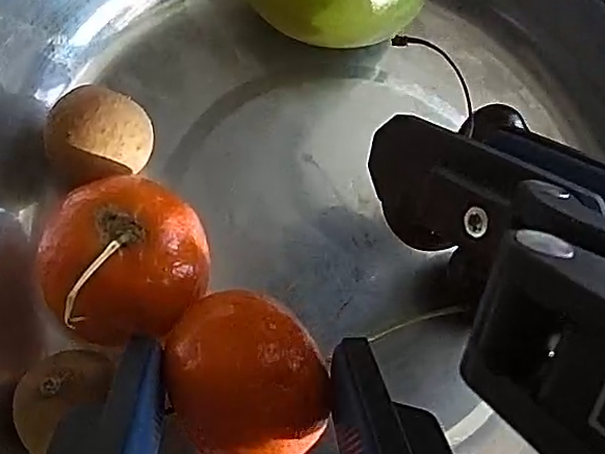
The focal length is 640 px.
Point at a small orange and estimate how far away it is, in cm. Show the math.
Position in the image: (244, 374)
Edge pixels: (175, 416), (316, 345)
Size in the image = sqrt((316 - 175)**2 + (416 - 345)**2) = 158 px
Physical size ~ 2.9 cm
Distance = focal length * physical size / size in the image = 640 * 2.9 / 158 = 11.7 cm
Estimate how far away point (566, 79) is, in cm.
19.0
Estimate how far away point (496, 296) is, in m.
0.064
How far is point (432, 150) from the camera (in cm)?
11.9
